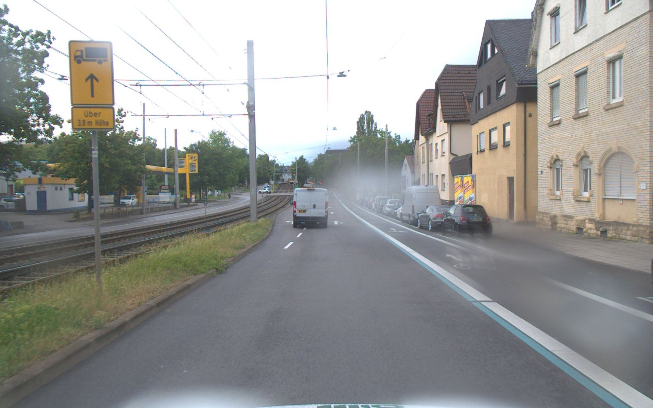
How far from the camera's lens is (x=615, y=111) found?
2007cm

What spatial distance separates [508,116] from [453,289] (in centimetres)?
2509

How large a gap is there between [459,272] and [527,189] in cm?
2004

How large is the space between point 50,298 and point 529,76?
29.4 metres

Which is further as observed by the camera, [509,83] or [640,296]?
[509,83]

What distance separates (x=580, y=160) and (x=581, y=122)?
156 cm

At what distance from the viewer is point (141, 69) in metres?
8.13

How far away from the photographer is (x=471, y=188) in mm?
42792

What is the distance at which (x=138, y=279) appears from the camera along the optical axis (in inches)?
361

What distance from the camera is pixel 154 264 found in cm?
1007

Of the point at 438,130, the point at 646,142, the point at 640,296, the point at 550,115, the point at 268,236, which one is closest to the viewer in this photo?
the point at 640,296

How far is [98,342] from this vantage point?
5.63 metres

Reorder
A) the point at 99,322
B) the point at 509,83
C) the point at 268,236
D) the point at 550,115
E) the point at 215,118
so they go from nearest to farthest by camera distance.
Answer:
the point at 99,322
the point at 268,236
the point at 550,115
the point at 215,118
the point at 509,83

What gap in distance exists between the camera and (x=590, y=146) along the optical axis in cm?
2214

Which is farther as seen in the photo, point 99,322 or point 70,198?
point 70,198

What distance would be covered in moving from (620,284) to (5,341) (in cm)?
1036

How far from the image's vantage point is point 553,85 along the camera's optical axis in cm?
2573

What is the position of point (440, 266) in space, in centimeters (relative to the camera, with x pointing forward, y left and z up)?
(1338, -264, -152)

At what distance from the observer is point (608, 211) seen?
21166 mm

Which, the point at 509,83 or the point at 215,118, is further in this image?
the point at 509,83

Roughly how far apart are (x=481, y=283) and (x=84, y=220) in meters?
43.9

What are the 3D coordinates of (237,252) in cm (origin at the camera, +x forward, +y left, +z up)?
(1538, 265, -138)

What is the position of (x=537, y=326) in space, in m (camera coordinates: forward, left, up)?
(6.95, -2.61, -1.52)
